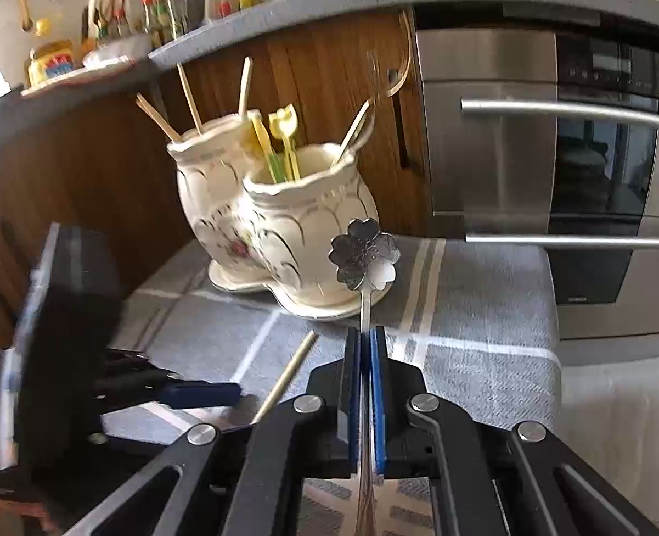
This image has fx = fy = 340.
### In this picture, how far from the camera is the holder seen at <279, 215>?
1. 3 centimetres
2. 21 centimetres
3. 11 centimetres
4. 6 centimetres
2.

### Where along the depth axis is the spot at pixel <598, 31>, counting from the camera?
1. 30 centimetres
2. 55 centimetres
1.

### camera to the spot at pixel <253, 408> distance pls
1. 21 centimetres
2. 6 centimetres
3. 3 centimetres
4. 12 centimetres
1.

### Which object lies further away from the lens, the flower spoon seen at <365, 253> or the spot at pixel <243, 420>?
1. the spot at pixel <243, 420>
2. the flower spoon seen at <365, 253>
1.

### What's the extra depth of the spot at pixel <443, 210> beyond the spot at pixel <189, 366>?
1. 14 centimetres
2. 52 centimetres
3. 7 centimetres
4. 27 centimetres
4.

